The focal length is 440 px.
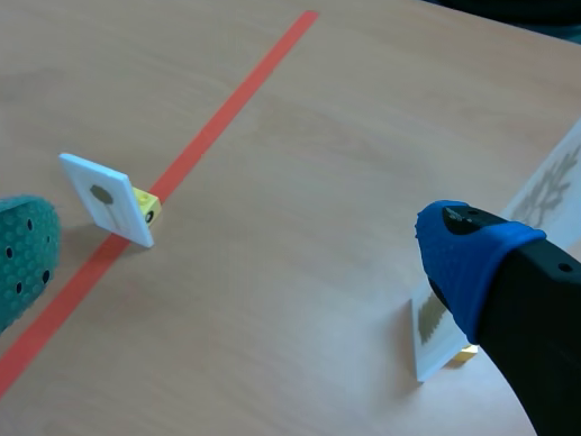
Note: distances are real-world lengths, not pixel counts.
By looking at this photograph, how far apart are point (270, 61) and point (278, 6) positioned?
113mm

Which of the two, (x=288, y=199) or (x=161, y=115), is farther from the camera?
(x=161, y=115)

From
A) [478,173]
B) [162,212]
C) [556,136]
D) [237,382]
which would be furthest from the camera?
[556,136]

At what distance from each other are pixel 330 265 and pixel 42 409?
9.19 inches

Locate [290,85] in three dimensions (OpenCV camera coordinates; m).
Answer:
(0.000, -0.145, 0.481)

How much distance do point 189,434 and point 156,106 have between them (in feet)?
1.037

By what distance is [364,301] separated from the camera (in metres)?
0.352

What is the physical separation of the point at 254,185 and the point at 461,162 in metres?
0.205

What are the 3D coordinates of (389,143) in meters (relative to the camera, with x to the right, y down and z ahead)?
(0.099, -0.075, 0.442)

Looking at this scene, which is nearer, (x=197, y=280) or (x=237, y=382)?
(x=237, y=382)

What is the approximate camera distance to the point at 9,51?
19.45 inches

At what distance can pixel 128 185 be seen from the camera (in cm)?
30.4

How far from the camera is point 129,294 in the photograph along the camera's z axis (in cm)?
34.3

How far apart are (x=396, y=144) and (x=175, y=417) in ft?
1.029

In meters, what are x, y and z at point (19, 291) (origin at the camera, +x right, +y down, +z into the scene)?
(-0.063, 0.017, 0.101)

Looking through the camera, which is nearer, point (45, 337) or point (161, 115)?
point (45, 337)

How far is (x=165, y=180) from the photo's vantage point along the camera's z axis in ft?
1.327

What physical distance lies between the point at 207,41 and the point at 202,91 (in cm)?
8.8

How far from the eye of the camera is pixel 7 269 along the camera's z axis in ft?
0.317

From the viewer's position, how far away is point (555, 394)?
7.5cm

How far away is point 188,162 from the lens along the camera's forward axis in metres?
0.416

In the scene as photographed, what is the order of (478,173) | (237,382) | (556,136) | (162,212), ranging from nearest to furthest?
(237,382) → (162,212) → (478,173) → (556,136)

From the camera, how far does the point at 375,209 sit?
1.310 ft
